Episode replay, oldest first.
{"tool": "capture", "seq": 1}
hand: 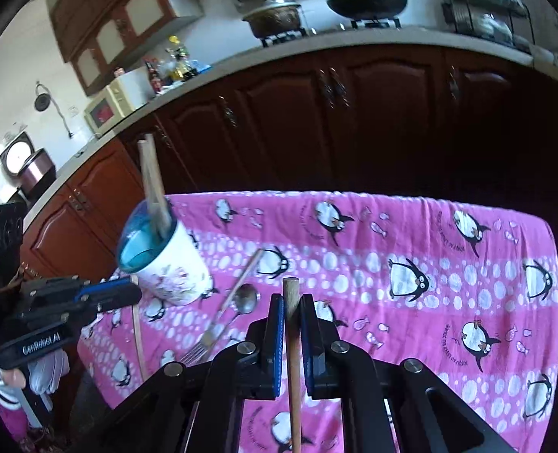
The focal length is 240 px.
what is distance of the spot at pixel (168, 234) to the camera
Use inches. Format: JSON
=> {"value_in": 11.4}
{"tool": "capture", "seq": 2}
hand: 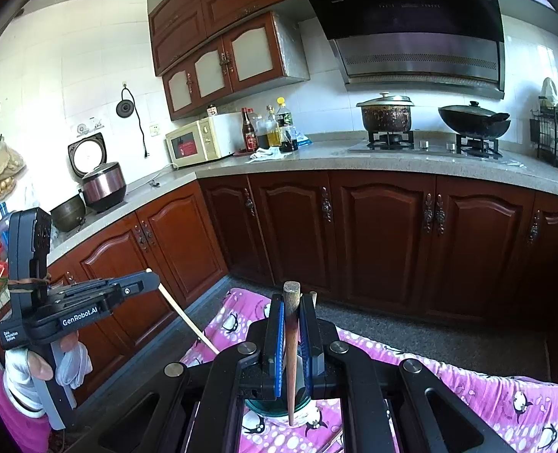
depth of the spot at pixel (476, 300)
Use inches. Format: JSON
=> {"value_in": 27.0}
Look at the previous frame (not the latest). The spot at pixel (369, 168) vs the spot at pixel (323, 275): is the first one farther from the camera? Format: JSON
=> {"value": true}
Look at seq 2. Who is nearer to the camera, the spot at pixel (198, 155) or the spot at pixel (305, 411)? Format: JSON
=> {"value": "spot at pixel (305, 411)"}
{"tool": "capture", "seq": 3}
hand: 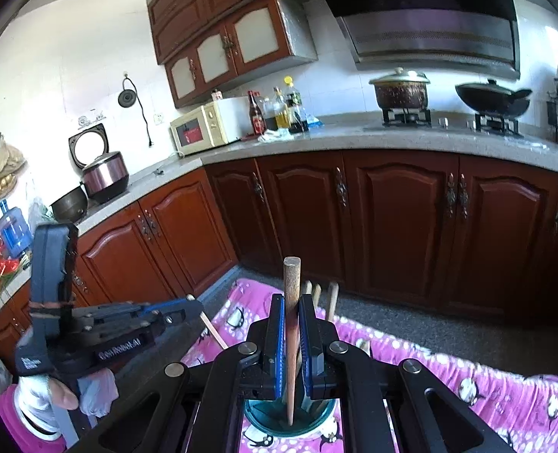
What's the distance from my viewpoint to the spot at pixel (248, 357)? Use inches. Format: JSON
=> {"value_in": 2.8}
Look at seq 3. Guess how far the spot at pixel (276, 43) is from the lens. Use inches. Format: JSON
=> {"value_in": 36.0}
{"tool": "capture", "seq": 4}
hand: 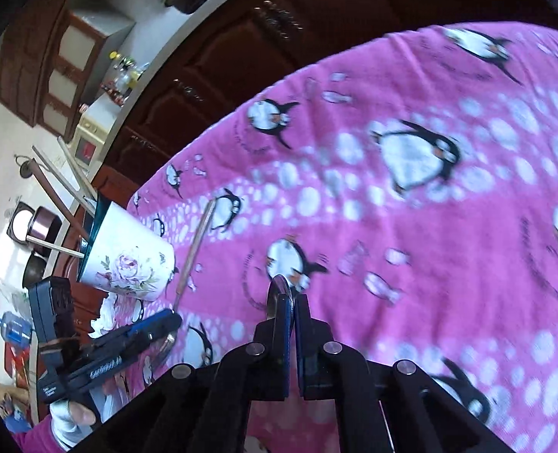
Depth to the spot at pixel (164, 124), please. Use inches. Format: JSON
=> {"value_in": 34.7}
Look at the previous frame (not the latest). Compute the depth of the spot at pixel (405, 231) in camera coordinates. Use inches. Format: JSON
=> {"value_in": 30.3}
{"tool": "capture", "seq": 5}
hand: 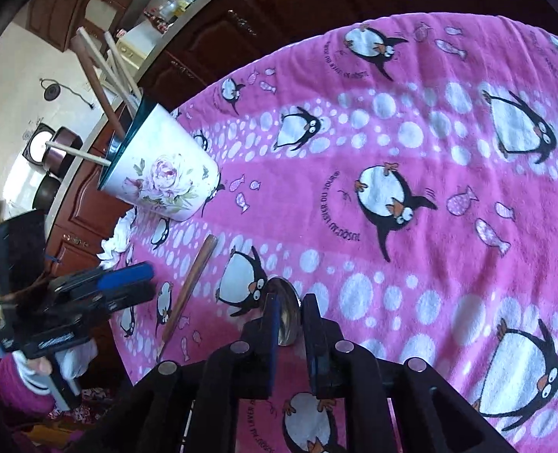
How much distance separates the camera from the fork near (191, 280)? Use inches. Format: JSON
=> {"value_in": 8.0}
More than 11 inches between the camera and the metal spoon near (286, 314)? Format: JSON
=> {"value": false}
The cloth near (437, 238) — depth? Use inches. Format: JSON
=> {"value_in": 4.0}
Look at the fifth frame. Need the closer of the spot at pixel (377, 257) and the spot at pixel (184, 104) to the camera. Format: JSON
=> {"value": "spot at pixel (377, 257)"}
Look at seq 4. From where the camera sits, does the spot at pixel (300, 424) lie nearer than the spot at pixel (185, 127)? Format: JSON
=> {"value": true}
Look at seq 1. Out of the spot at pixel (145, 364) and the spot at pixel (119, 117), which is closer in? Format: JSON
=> {"value": "spot at pixel (145, 364)"}
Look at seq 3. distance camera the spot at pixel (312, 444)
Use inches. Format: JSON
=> {"value_in": 9.2}
